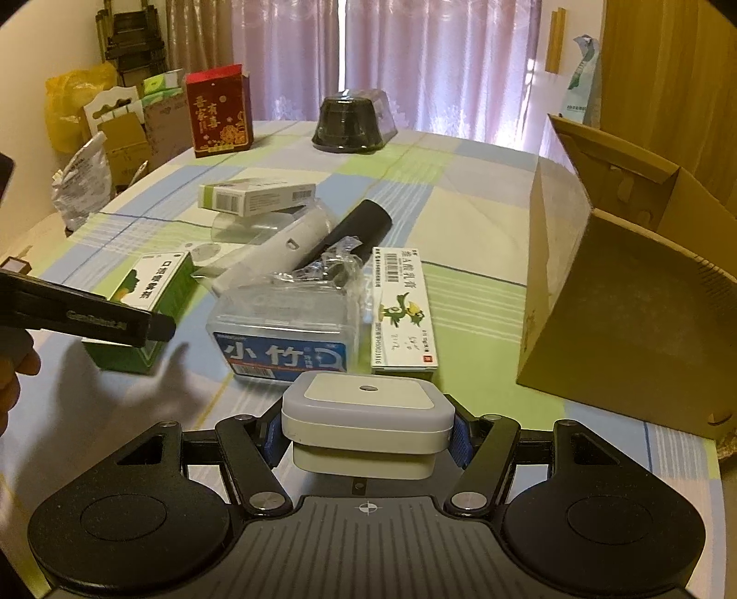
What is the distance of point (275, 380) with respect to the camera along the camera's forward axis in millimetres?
205

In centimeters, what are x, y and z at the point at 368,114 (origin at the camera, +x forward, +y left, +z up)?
(49.4, 0.1, 33.4)

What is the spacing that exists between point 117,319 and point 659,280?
0.911 feet

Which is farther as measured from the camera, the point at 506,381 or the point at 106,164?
the point at 106,164

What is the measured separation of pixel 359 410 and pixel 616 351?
0.159m

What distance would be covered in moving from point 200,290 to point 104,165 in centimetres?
108.7

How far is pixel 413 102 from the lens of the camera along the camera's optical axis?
1277 millimetres

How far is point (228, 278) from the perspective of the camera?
0.245 meters

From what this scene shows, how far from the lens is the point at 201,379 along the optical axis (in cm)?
21.1

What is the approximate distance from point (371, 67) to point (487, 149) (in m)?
1.017

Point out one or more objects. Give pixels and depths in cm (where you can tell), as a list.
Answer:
- clear plastic box (281,327)
- big cardboard box (622,299): 14.2 cm
- black tub (350,122): 49.2 cm
- red box (218,110): 47.0 cm
- long white carton (402,309): 22.5 cm

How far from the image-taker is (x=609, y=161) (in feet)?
1.089

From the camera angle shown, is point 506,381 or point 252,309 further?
point 506,381

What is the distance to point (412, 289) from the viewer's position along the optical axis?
0.790 feet

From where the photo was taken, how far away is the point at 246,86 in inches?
18.46

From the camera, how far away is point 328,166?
47.1 centimetres

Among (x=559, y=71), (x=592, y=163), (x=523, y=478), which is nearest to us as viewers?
(x=523, y=478)

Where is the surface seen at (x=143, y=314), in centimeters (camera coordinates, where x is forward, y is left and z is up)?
(16.0, 12.3, 0.2)
